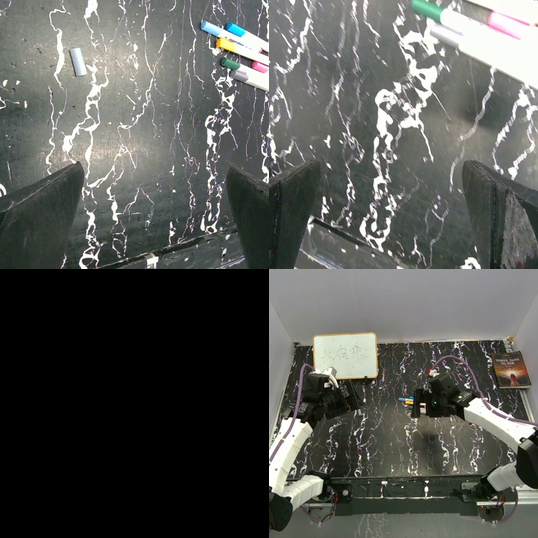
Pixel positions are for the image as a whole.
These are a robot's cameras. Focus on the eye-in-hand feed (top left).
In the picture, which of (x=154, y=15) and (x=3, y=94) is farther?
(x=154, y=15)

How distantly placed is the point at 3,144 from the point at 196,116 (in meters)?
0.255

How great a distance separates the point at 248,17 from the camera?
372 millimetres

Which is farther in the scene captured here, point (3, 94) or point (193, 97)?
point (193, 97)

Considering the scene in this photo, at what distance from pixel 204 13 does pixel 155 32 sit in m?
0.086

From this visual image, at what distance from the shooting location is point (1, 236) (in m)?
0.075

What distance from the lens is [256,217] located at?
0.322ft

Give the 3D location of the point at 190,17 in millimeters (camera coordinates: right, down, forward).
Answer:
(78, -163, 332)

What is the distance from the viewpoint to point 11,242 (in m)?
0.080

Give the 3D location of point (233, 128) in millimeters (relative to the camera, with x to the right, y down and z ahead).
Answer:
(168, -11, 400)

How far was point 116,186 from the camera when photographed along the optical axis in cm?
33.5

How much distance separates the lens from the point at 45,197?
102mm

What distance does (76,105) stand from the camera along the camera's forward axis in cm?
29.6

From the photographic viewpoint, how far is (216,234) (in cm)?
43.7

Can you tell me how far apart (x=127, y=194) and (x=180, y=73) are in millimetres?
187

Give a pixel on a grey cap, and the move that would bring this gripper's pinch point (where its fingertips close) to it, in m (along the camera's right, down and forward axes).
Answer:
(78, 61), offset (-0.075, -0.102, 0.132)

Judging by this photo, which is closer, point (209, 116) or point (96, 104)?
point (96, 104)

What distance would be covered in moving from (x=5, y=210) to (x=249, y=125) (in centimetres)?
41.7
